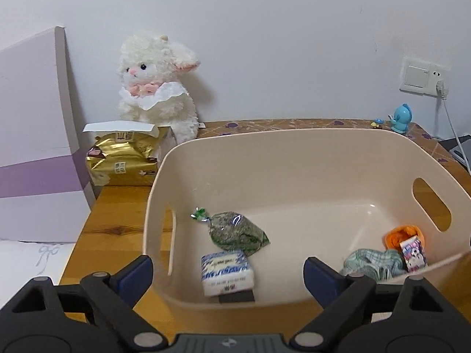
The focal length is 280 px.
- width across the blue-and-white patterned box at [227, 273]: 0.05 m.
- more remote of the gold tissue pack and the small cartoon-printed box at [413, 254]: The gold tissue pack.
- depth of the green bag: 0.30 m.
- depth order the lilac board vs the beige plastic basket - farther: The lilac board.
